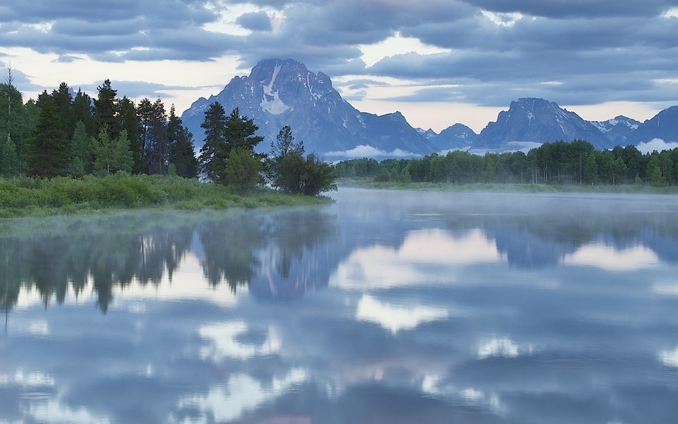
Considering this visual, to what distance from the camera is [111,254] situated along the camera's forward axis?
2635 cm

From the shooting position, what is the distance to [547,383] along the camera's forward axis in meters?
11.4

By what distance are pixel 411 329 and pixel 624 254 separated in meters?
17.7

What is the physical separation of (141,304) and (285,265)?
326 inches

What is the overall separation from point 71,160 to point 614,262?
55.7 metres

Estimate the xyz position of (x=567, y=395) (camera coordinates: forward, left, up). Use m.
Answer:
(10.82, -3.08, -2.48)

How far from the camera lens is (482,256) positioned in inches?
1148

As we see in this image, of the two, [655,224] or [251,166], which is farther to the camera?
[251,166]

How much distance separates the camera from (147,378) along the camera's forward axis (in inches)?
435

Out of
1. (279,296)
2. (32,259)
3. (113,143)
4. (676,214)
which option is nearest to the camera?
(279,296)

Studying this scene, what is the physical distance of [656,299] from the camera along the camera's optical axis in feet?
64.2

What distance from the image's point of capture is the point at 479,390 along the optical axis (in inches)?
432

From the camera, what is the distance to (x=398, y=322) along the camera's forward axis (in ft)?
51.6

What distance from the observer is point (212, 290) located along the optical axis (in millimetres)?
19667

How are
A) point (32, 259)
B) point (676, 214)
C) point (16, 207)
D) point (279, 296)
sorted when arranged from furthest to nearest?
point (676, 214), point (16, 207), point (32, 259), point (279, 296)

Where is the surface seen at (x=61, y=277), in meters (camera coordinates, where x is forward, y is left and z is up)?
(20.68, 7.58, -1.80)

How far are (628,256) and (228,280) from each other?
16.0 metres

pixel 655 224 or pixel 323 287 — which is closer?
pixel 323 287

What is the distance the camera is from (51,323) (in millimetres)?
14820

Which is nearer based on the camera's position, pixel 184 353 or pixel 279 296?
pixel 184 353

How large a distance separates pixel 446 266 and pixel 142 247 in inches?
454

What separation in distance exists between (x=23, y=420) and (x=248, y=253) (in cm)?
1931

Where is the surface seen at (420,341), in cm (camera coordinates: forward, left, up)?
(1400, -145, -231)
